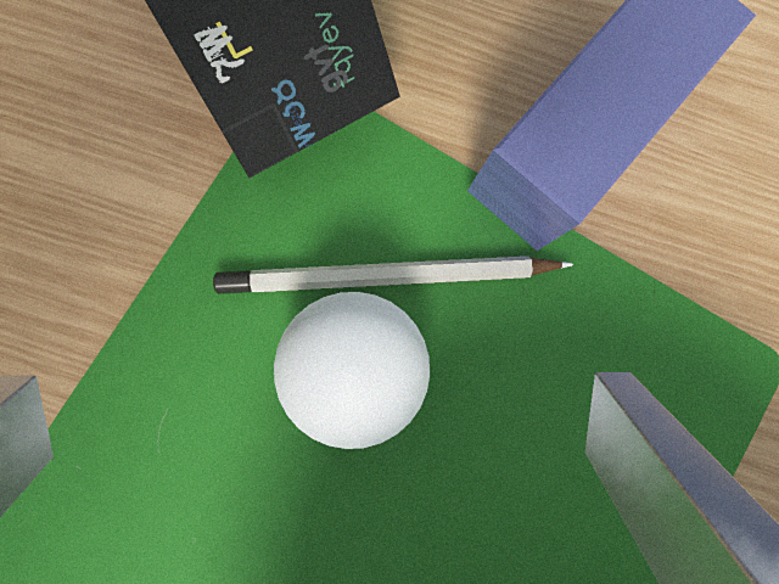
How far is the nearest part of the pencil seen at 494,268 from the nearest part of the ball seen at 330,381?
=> Roughly 1.2 centimetres.
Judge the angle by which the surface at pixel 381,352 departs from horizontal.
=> Roughly 23 degrees.
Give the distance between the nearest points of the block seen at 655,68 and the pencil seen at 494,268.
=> Roughly 0.4 centimetres.
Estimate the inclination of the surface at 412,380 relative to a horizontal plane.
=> Roughly 48 degrees.
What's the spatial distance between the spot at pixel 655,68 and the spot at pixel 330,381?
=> Roughly 15.9 centimetres.
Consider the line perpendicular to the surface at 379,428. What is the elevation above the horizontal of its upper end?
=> Roughly 38 degrees.
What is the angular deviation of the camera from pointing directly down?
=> Roughly 7 degrees.
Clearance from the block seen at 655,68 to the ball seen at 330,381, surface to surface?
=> Roughly 6.1 centimetres.
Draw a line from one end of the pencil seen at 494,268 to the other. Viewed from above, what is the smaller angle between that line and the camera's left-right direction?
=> Roughly 3 degrees.
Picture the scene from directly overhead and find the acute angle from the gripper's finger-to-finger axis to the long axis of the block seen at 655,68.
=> Roughly 49 degrees.
